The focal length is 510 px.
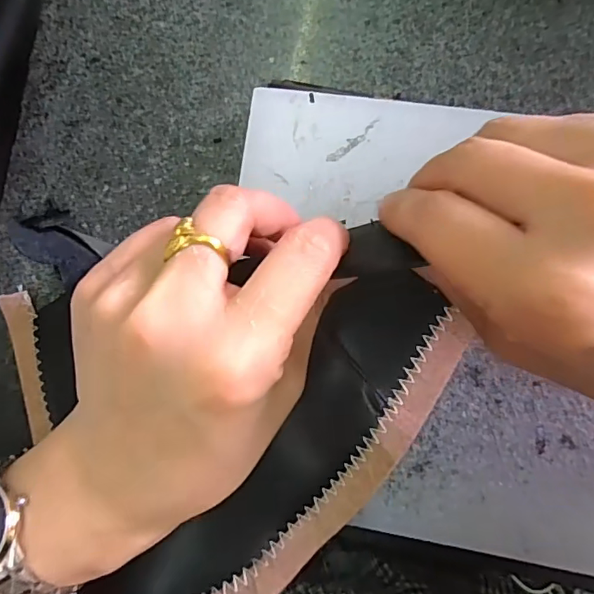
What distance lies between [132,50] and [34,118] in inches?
2.67

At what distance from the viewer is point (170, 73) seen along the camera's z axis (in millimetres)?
265

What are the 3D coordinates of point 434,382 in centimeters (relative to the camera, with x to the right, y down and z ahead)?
(6.0, 3.6, 23.1)

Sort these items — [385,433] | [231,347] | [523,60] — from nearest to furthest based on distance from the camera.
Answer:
[231,347], [385,433], [523,60]

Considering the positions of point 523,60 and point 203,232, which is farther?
point 523,60

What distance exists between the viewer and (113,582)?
9.41 inches

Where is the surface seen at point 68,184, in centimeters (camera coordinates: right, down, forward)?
(-12.7, -6.4, 27.1)

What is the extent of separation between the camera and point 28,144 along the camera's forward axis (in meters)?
0.27

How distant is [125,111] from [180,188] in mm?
54

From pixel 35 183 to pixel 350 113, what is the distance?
6.98 inches

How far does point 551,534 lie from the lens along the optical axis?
9.33 inches

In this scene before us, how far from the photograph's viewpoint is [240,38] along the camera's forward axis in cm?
26.2

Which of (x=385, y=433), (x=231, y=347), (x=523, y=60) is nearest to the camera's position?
(x=231, y=347)

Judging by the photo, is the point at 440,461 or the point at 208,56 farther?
the point at 208,56

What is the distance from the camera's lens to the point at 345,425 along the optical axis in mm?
231

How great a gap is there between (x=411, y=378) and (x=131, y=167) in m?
0.18

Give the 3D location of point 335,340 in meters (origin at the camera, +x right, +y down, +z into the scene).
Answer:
(0.017, 0.018, 0.231)

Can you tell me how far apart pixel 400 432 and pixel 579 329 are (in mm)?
121

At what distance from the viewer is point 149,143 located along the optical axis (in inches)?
10.52

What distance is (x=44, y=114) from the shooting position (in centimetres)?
27.1

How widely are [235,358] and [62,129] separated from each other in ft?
0.70

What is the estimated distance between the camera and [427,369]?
0.23 metres
